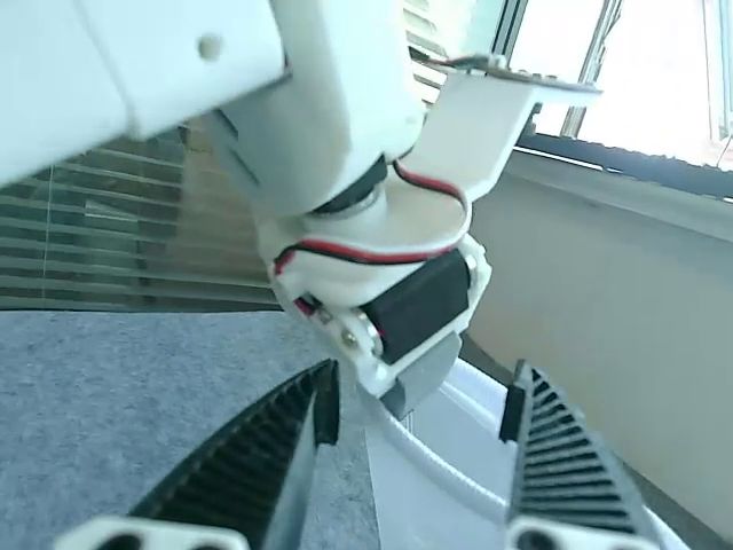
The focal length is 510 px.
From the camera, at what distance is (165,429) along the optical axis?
0.40m

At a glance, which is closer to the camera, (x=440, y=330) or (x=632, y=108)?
(x=440, y=330)

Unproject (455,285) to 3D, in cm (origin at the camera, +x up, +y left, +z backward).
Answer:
(-0.3, -2.0, -13.5)

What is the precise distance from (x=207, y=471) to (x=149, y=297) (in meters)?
0.58

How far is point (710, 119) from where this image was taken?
87.5 centimetres

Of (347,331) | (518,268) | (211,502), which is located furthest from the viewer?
(518,268)

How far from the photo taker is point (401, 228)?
127 mm

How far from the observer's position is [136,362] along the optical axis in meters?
0.48

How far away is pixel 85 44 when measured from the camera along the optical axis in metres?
0.07

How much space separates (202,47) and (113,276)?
580 mm

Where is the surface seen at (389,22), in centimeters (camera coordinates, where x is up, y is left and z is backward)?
(5.0, -0.2, -10.2)

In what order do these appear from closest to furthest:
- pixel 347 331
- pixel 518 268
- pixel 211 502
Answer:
pixel 211 502 → pixel 347 331 → pixel 518 268

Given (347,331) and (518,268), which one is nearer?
(347,331)

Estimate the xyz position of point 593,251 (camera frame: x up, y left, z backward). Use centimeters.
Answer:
(2.5, -22.3, -54.2)

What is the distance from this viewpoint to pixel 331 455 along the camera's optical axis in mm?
414

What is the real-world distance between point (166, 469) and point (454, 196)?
32.1 centimetres

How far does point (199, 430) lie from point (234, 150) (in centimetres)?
33.8

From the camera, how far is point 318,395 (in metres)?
0.12

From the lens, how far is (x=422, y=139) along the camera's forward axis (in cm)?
15.6

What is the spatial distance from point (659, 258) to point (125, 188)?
0.55 meters

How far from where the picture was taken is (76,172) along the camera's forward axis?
1.766 ft

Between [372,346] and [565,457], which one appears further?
[372,346]

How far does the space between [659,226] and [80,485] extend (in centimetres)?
50.6
